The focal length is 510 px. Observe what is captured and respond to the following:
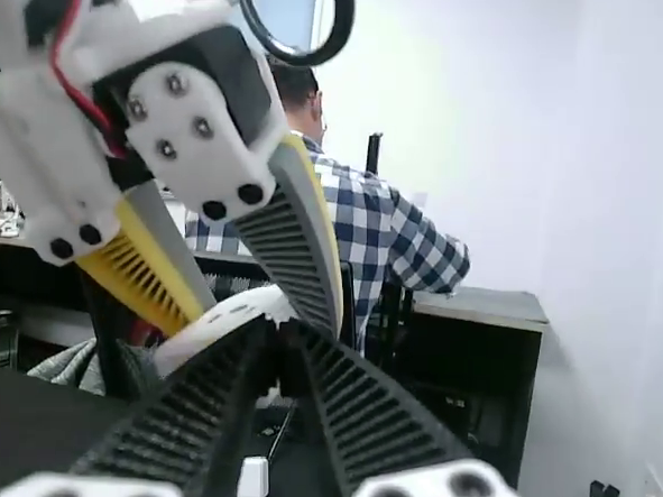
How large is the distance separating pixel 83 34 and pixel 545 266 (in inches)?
59.92

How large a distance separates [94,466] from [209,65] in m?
0.08

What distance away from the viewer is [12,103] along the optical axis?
10.7 centimetres

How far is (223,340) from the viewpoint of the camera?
0.11m

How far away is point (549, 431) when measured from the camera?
149.1cm

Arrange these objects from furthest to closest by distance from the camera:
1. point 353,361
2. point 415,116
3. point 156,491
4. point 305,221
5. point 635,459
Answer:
point 415,116 → point 635,459 → point 305,221 → point 353,361 → point 156,491

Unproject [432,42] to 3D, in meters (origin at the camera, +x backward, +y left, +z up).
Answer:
(-1.532, -0.301, 0.617)

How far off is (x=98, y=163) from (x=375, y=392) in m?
0.08

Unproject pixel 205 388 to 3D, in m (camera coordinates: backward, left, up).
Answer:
(-0.098, 0.024, -0.027)

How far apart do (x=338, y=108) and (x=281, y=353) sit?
1587 mm

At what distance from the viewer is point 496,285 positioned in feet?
5.03

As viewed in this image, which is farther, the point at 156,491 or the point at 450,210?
the point at 450,210

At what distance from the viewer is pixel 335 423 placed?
0.303 ft

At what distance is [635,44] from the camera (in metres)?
1.33

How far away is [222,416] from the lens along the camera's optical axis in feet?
0.30

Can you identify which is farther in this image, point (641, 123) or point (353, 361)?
point (641, 123)

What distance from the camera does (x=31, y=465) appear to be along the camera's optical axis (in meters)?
0.40

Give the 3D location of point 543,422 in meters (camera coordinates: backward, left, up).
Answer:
(-1.496, -0.610, -0.501)

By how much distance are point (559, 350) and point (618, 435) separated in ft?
0.85

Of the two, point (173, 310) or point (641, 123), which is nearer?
point (173, 310)

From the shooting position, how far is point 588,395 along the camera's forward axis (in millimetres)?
1435

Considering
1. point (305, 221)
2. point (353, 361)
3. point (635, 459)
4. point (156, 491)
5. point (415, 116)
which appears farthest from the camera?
point (415, 116)

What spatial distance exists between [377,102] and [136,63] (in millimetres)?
1558
